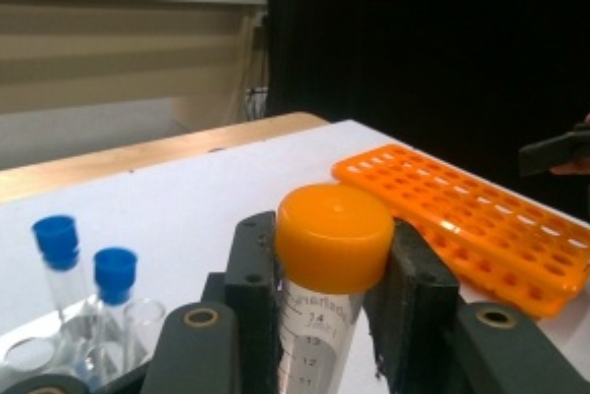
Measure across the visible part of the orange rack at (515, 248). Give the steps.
Actual size ≈ 23.8 cm
Edge pixels: (342, 163), (583, 284)
Apparent size = √((583 − 342)² + (284 − 163)²) = 270 px
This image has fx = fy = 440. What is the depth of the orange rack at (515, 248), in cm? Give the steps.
Distance = focal length × actual size ÷ apparent size = 440 × 23.8 ÷ 270 = 38.8 cm
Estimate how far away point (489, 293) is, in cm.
38.6
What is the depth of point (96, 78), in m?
1.547
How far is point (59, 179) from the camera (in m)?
0.487
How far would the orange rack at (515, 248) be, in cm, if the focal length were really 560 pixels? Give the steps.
Distance = focal length × actual size ÷ apparent size = 560 × 23.8 ÷ 270 = 49.4 cm
